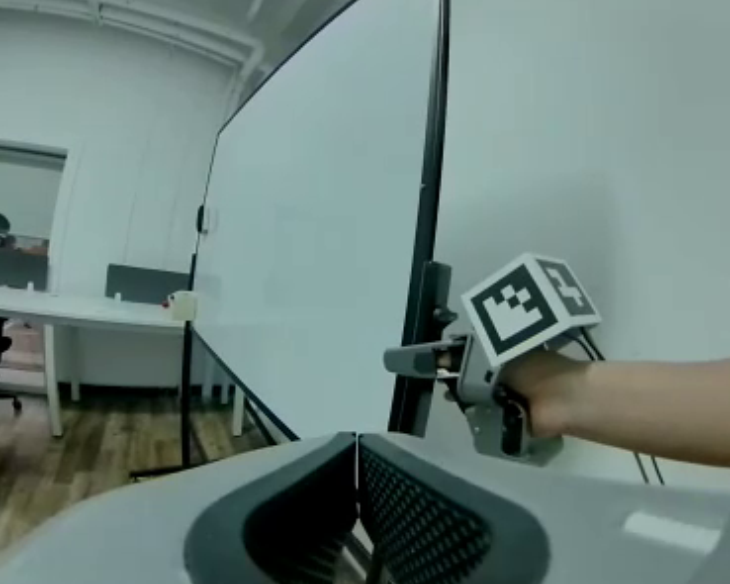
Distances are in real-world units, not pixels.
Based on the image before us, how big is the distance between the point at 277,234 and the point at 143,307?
5.615ft

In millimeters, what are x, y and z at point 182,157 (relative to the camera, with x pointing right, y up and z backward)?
(-1441, 1073, -2031)

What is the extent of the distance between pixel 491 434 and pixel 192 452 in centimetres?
186.9

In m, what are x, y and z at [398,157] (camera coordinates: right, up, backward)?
(0.043, 0.170, -0.358)

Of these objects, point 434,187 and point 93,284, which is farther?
point 93,284

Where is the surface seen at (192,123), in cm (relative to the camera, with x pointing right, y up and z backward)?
(-140.2, 138.2, -204.7)

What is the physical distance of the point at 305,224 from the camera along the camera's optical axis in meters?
0.51

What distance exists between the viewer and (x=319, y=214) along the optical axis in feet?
1.58

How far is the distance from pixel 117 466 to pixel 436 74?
2.01m

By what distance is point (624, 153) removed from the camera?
0.49 meters

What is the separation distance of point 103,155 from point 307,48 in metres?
2.11

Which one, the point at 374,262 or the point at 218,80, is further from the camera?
the point at 218,80

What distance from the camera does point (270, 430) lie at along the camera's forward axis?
1.79 metres

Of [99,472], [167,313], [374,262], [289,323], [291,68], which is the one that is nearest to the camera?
[374,262]

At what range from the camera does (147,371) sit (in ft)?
6.38

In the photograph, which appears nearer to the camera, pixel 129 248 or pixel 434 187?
pixel 434 187

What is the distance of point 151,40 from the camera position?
170.4 centimetres

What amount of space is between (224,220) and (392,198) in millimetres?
757

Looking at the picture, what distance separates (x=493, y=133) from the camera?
29.69 inches

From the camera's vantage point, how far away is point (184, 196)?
207.4cm

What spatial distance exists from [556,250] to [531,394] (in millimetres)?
531

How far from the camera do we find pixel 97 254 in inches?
67.36

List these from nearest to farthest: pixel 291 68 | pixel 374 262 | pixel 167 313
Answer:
1. pixel 374 262
2. pixel 291 68
3. pixel 167 313
